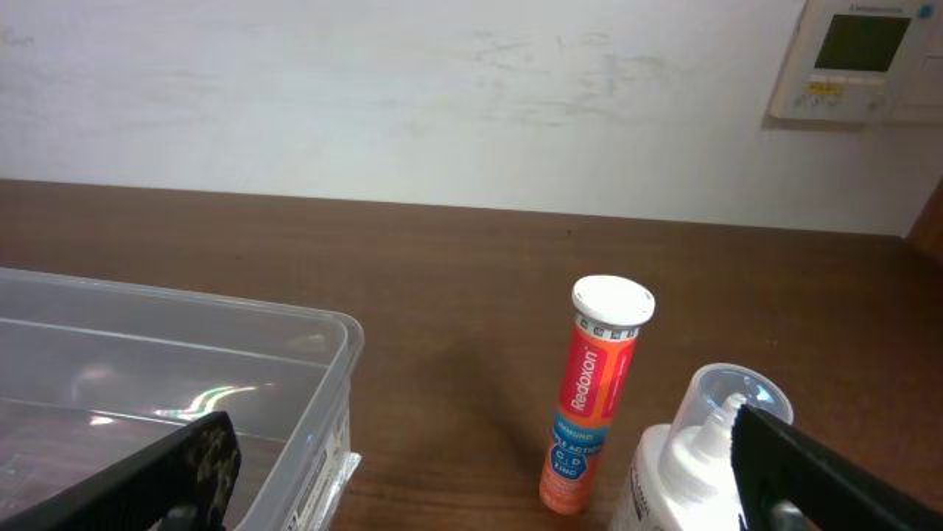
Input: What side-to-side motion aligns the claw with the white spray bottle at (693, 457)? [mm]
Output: Probably 77mm to the right.
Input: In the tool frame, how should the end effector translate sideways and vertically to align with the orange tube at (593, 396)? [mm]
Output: The gripper should go 55mm to the right and 71mm down.
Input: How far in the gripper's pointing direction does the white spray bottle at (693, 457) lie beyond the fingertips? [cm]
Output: About 4.8cm.
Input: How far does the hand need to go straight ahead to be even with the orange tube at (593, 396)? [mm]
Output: That'd be 98mm.
